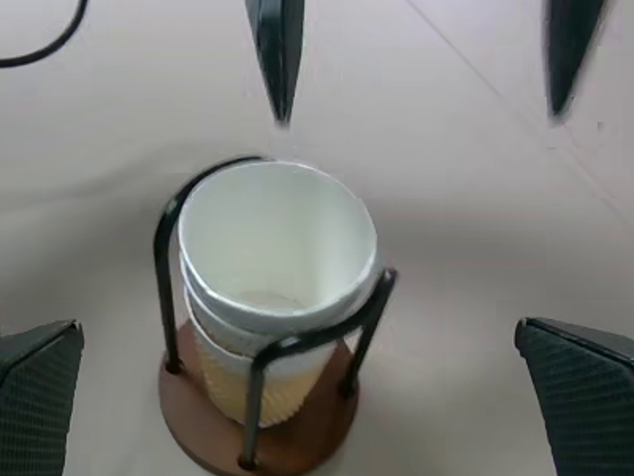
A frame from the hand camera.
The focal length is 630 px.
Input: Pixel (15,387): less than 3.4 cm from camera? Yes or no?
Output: no
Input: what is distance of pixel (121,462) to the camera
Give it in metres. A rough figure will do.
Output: 0.30 m
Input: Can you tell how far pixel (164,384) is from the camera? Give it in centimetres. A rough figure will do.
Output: 32 cm
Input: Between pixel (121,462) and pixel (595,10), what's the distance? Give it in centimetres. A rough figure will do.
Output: 27 cm
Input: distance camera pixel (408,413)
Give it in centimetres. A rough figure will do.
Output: 34 cm
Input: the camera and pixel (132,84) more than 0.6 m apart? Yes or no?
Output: no
